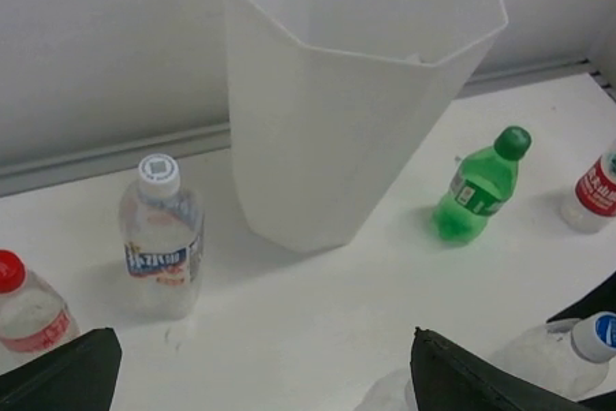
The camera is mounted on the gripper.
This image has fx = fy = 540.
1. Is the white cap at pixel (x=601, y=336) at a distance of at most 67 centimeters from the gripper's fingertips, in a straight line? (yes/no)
yes
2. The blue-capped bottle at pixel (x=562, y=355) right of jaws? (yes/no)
yes
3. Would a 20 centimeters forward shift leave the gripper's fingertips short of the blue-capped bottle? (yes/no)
no
